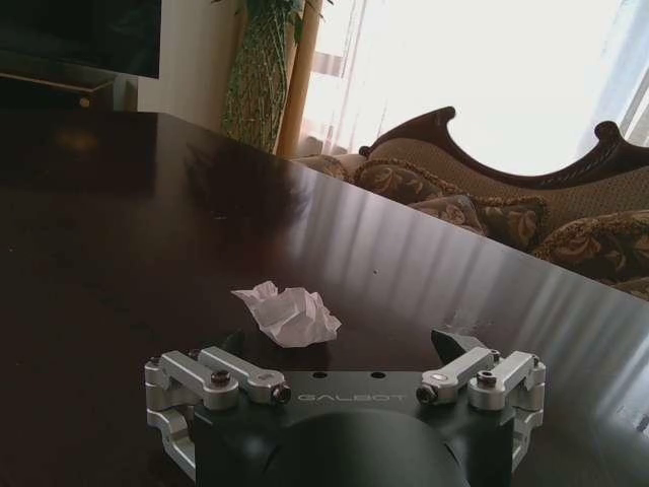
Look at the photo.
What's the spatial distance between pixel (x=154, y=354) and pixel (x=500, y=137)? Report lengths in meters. Just about 2.218 meters.
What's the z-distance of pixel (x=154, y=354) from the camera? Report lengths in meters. Its depth is about 0.198 meters.
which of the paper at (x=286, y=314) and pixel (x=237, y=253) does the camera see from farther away Pixel (x=237, y=253) lies farther out.
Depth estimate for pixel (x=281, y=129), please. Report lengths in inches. Looks like 107.0 inches.
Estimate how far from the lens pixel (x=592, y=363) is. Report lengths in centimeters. Pixel (x=592, y=363) sits about 27.2 centimeters away.
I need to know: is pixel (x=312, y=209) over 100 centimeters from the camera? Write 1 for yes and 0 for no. 0
